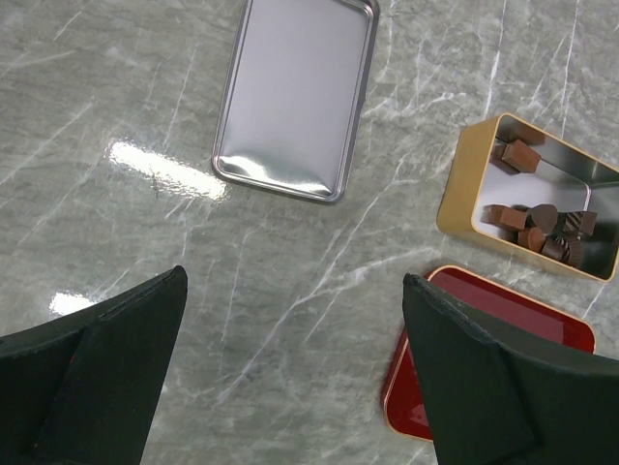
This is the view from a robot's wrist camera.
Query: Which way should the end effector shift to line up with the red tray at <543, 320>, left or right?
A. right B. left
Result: A.
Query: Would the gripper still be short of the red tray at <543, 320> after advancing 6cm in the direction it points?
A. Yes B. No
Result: A.
